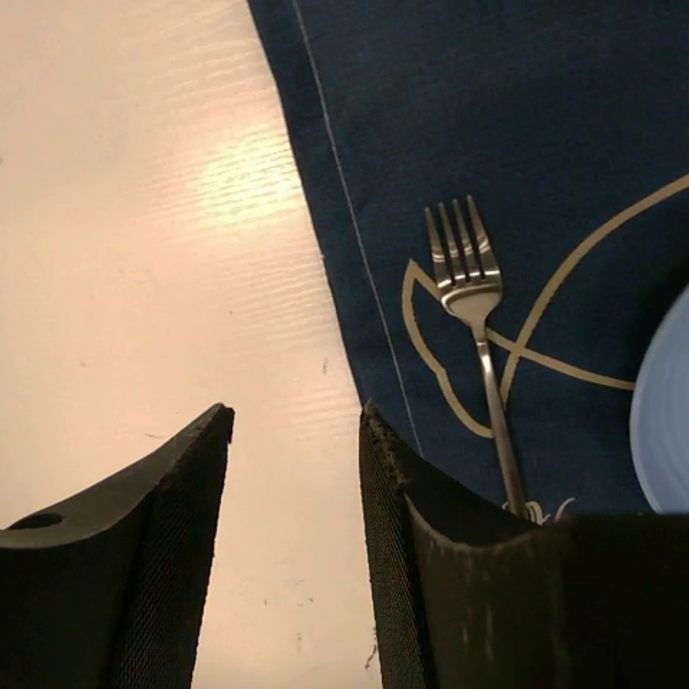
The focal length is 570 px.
What forward advance puts the fingertips level with the fork? Roughly is fine. Approx. 4 inches.
Measure how far the blue placemat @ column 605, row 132 is from the gripper's fingertips. Roughly is fine. Approx. 7 inches.
Which way is the fork, left or right of the gripper jaws? Right.
